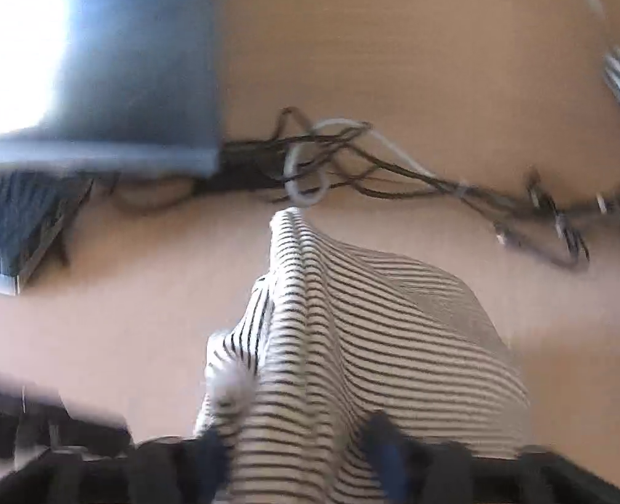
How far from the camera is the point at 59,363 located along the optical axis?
29.0 cm

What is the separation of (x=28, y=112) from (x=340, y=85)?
1.047 ft

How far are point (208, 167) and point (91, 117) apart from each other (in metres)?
0.121

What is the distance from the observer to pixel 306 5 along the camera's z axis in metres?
0.442

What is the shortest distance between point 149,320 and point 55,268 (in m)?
0.142

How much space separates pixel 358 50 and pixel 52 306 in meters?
0.385

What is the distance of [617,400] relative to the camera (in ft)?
0.809

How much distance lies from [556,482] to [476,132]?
43.1 centimetres

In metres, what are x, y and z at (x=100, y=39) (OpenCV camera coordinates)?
(-0.159, -0.170, 0.302)

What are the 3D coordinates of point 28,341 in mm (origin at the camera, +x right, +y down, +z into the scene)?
(-224, 64, 309)

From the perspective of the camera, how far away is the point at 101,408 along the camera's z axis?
10.15 inches

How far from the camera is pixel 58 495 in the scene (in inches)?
2.40

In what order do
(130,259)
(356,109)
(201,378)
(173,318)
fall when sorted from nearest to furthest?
(201,378)
(173,318)
(130,259)
(356,109)

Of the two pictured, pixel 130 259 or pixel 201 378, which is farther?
pixel 130 259

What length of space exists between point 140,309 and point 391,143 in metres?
0.299

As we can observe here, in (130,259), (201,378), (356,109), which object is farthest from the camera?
(356,109)

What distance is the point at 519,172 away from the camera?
450mm

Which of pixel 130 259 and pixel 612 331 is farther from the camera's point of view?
pixel 130 259

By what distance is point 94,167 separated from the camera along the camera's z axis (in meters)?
0.355

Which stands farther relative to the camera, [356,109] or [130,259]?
[356,109]

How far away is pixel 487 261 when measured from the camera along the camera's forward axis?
0.380m

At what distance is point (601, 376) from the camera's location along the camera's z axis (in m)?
0.265

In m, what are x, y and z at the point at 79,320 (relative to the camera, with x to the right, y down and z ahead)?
(-0.183, 0.050, 0.328)
